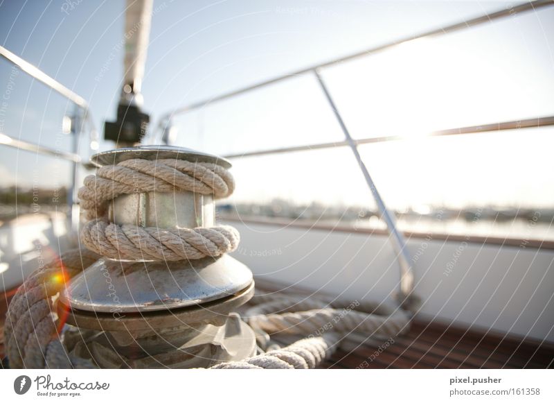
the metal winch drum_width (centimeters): 20.8
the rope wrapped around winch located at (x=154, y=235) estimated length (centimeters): 17.5
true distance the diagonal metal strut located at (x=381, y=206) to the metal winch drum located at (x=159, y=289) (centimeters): 45.5
